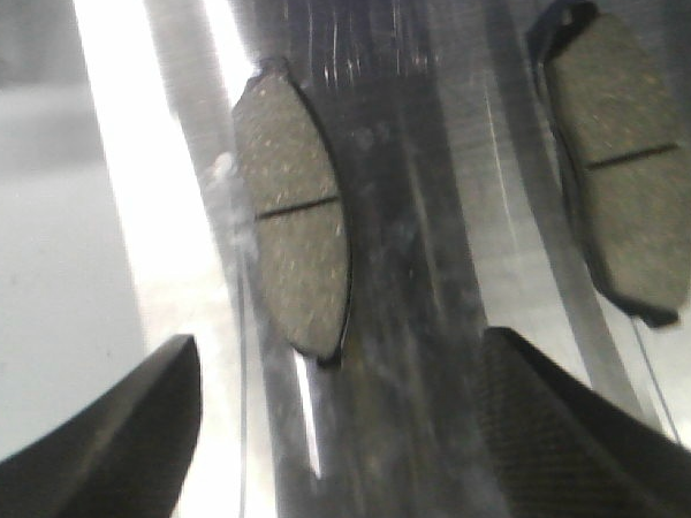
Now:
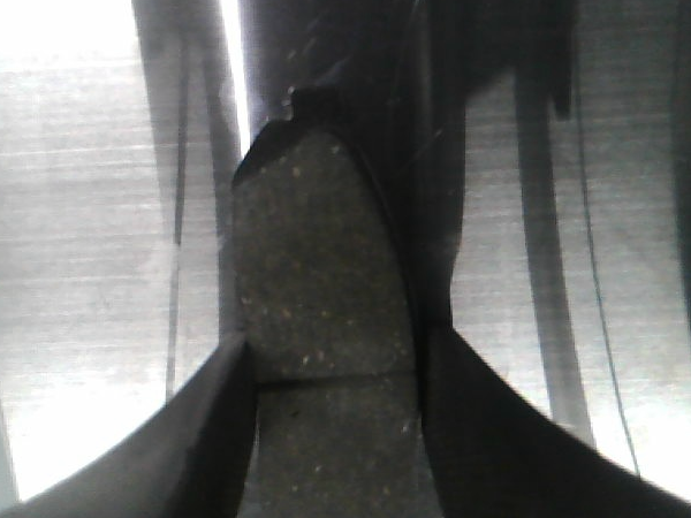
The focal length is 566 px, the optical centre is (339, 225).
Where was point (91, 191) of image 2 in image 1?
[180, 131]
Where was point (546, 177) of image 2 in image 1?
[427, 83]
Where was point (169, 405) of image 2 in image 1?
on the gripper
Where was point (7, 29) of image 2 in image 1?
[134, 51]
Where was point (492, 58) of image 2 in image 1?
[384, 24]
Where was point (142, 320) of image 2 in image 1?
[212, 204]
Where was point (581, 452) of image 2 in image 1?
on the gripper
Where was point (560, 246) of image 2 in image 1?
[444, 121]
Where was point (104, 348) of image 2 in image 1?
[191, 225]
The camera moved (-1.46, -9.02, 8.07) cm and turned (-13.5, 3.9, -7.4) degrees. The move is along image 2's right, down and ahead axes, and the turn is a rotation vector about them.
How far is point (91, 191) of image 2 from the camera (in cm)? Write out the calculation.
Match in image 1: (180, 131)
Lens distortion: small
With the camera's turn undone = (180, 131) rotated by (13.5, -3.9, 7.4) degrees = (148, -43)
Disparity in y = -43 − 191 = -234 px
Pixels from centre = -43 − 225 = -268 px
Depth = (focal length × move down − pixels from centre × move ahead) / disparity = (566 × (-9.02) − (-268) × 8.07) / (-234) = (-5105.32 − (-2162.76)) / (-234) = -2942.56 / (-234) = 12.6 cm
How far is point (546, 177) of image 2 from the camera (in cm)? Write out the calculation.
Match in image 1: (427, 83)
Lens distortion: small
With the camera's turn undone = (427, 83) rotated by (13.5, -3.9, 7.4) degrees = (422, -56)
Disparity in y = -56 − 177 = -233 px
Pixels from centre = -56 − 225 = -281 px
Depth = (focal length × move down − pixels from centre × move ahead) / disparity = (566 × (-9.02) − (-281) × 8.07) / (-233) = (-5105.32 − (-2267.67)) / (-233) = -2837.65 / (-233) = 12.2 cm
